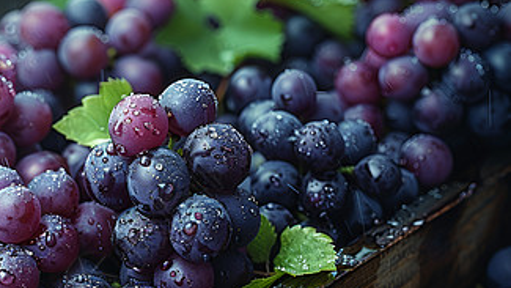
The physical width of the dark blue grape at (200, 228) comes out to 1.9 centimetres.
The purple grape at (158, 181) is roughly 2.0 centimetres across.
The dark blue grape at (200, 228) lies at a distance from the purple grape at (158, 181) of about 1.8 centimetres.
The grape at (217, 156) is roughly 2.1 centimetres across.
